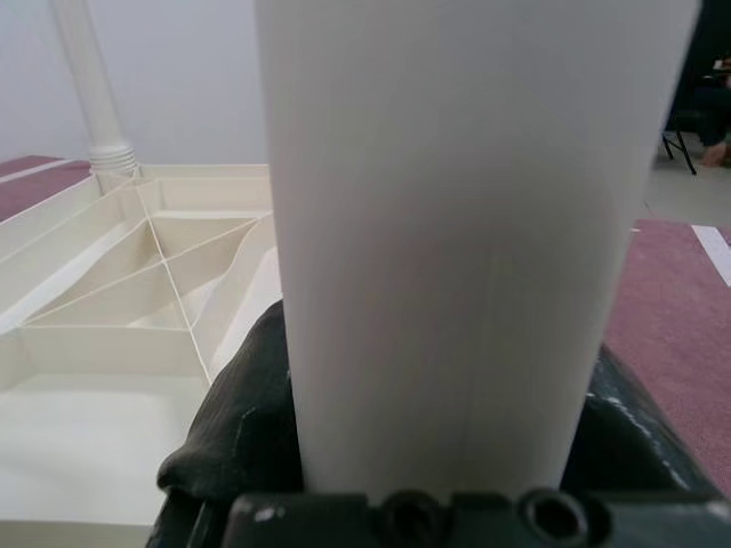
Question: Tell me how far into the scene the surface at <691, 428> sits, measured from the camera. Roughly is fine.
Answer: 24 centimeters

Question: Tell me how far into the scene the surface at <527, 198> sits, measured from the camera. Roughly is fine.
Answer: 6 centimeters

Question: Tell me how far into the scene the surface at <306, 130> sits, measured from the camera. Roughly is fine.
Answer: 6 centimeters

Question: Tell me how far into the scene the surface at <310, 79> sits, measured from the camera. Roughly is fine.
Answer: 6 centimeters

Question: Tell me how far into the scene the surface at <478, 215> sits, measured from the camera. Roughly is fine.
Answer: 6 centimeters

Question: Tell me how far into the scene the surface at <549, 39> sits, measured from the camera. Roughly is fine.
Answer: 5 centimeters

